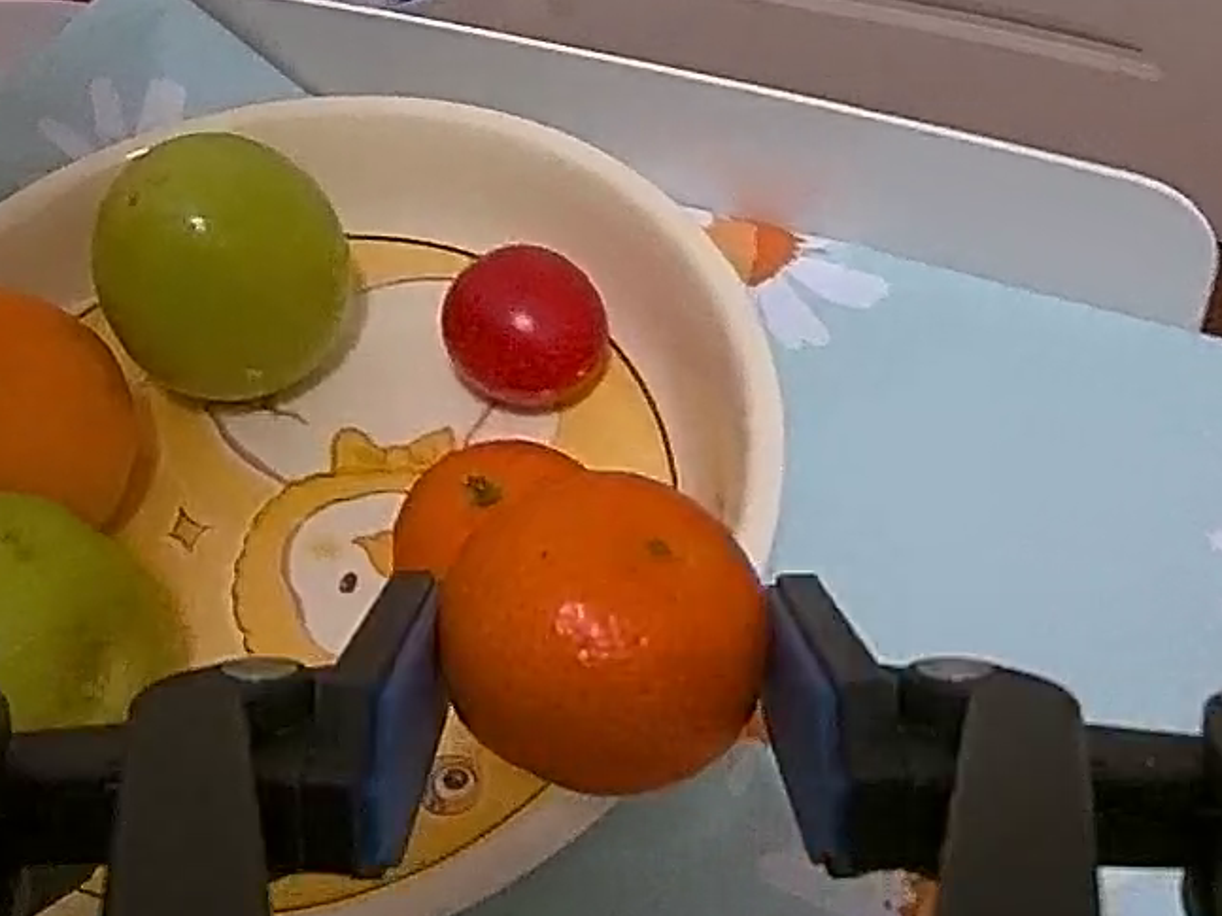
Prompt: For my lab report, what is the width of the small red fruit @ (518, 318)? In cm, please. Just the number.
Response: 3.2

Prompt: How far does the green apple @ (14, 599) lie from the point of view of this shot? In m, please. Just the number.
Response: 0.203

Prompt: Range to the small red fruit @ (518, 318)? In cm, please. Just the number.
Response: 26.9

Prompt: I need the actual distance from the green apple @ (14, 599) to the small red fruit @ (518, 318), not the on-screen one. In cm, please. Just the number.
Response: 10.9

